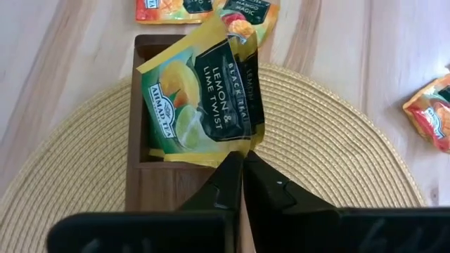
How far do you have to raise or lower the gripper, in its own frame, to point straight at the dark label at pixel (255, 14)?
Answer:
up: 8.0 cm
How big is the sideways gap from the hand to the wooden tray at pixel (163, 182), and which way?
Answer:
left: 4.6 cm
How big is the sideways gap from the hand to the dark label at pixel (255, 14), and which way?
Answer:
right: 2.2 cm
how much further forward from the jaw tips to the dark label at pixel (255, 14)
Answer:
16.0 cm
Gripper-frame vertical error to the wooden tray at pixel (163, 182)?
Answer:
down: 2.4 cm
